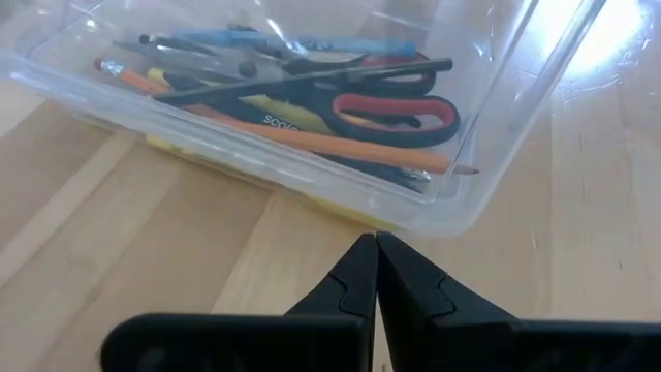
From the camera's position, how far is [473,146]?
188 millimetres

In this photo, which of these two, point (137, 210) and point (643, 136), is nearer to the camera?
point (137, 210)

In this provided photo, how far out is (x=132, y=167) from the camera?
16.4 centimetres

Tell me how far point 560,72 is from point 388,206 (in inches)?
7.47

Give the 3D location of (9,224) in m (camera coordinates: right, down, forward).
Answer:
(-0.140, 0.015, 0.143)

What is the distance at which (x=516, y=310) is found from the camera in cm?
14.7

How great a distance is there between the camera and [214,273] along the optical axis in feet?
0.466

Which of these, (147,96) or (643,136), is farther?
(643,136)

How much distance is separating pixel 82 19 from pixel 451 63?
9.53 inches

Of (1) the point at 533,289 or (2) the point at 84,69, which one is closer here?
(1) the point at 533,289

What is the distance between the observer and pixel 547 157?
0.196 meters

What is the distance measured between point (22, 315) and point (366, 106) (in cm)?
17.6

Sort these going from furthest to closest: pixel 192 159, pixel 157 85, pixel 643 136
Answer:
1. pixel 643 136
2. pixel 157 85
3. pixel 192 159

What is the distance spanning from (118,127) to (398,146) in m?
0.149

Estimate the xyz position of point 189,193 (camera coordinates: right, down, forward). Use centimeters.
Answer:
(-6.9, 0.2, 16.0)

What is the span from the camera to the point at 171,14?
22.7 centimetres

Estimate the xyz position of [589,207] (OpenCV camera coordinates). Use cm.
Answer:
(14.0, 1.0, 18.1)

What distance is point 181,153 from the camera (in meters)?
0.168

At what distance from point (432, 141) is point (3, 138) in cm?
21.8

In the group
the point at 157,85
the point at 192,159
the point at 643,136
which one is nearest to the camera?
the point at 192,159

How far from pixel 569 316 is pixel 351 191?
0.368 ft

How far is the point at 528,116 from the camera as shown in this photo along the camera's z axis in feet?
0.693

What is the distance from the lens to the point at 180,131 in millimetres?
157
